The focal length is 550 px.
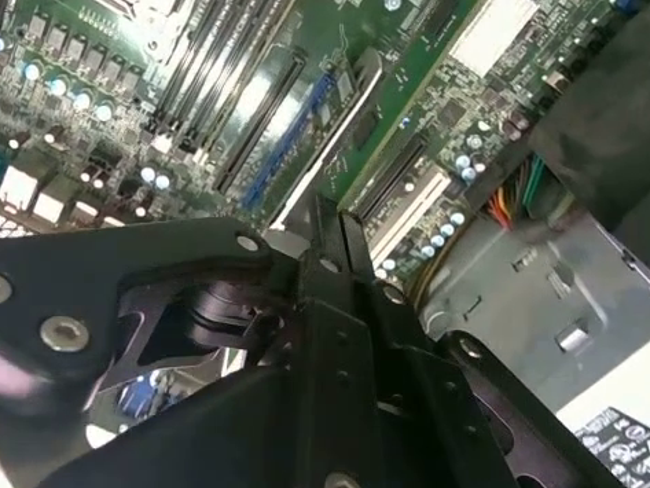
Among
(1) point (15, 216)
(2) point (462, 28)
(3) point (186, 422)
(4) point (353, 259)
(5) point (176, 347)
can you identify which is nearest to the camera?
(3) point (186, 422)

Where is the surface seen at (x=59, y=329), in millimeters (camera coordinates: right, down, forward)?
(-36, 12, 72)

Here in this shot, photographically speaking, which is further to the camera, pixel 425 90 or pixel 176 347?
pixel 425 90

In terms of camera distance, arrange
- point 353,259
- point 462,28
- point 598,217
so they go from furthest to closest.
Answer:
point 462,28 → point 598,217 → point 353,259

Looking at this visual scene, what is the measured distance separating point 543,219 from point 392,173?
0.289 ft

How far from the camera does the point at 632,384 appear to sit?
20.9 cm

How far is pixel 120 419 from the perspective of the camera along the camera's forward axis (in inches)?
9.22

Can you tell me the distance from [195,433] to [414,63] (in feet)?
0.832

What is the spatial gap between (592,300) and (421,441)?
0.172 metres

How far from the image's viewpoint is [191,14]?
0.894 ft

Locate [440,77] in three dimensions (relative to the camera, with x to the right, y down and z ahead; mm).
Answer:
(61, -88, 294)

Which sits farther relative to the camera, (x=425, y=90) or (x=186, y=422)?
(x=425, y=90)

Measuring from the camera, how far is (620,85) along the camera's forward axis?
0.242 meters

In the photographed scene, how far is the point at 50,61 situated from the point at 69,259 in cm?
24.7

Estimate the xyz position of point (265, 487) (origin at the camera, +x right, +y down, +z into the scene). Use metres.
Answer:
(-0.008, 0.031, 0.069)

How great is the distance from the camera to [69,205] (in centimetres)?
30.6

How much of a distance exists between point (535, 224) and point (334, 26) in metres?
0.140

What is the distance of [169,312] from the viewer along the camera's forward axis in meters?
0.109

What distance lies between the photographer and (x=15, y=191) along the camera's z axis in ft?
0.952

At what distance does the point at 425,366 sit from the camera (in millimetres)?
102

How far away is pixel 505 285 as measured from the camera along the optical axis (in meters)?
0.286

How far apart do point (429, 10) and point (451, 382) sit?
22.7 cm

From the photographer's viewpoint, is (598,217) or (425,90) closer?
(598,217)
